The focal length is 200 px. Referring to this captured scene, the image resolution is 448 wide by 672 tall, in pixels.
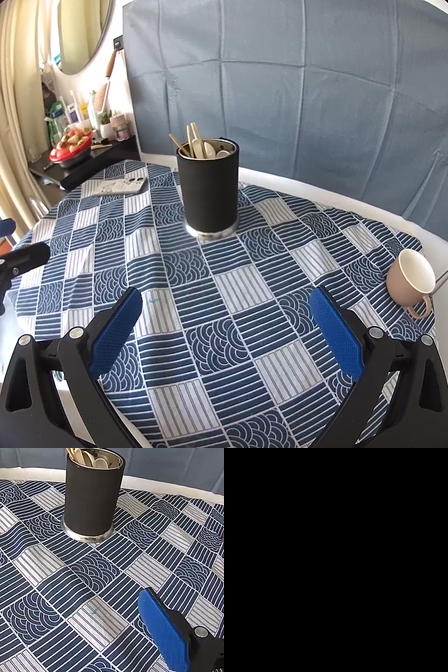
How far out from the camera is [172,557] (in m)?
0.437

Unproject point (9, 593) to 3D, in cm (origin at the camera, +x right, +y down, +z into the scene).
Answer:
(-16.8, 6.0, 30.3)

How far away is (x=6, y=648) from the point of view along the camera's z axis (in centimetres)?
24.9

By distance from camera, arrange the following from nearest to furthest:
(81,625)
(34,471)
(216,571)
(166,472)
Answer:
(81,625)
(216,571)
(34,471)
(166,472)

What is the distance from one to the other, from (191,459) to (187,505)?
0.495 feet

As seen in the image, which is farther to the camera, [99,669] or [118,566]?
[118,566]

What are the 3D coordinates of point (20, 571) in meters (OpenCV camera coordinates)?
(-0.162, 0.024, 0.333)

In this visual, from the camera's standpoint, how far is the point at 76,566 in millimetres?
369

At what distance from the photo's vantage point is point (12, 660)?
24.1 centimetres

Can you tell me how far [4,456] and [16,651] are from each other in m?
0.561

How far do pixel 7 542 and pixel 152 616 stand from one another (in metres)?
0.357

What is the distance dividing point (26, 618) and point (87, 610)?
0.320ft

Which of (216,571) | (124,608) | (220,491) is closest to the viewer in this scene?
(124,608)

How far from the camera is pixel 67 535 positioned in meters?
0.413

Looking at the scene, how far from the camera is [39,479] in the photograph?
570mm

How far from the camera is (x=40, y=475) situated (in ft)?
1.848

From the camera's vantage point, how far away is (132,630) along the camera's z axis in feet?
1.042

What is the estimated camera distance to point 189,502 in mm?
595

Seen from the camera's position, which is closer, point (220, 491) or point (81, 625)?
point (81, 625)

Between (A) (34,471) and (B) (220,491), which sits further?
(B) (220,491)

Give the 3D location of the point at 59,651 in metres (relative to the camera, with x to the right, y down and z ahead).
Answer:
(-0.068, 0.137, 0.269)

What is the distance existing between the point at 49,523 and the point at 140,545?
0.207 m

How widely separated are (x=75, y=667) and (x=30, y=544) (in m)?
0.246
